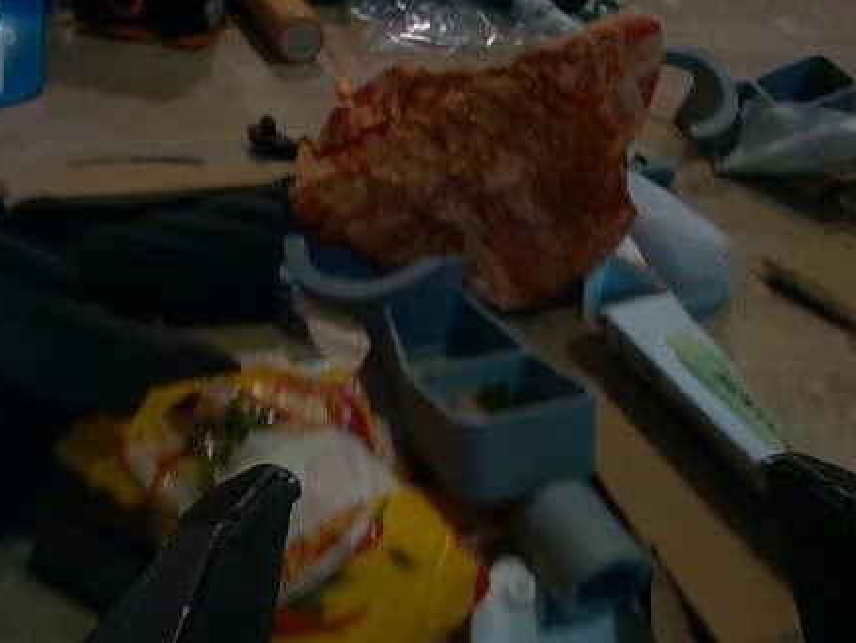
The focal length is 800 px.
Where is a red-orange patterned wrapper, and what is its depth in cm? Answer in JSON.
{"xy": [486, 142], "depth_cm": 30.6}
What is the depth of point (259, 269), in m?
0.30
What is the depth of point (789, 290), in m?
0.37
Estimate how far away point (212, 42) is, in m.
0.49
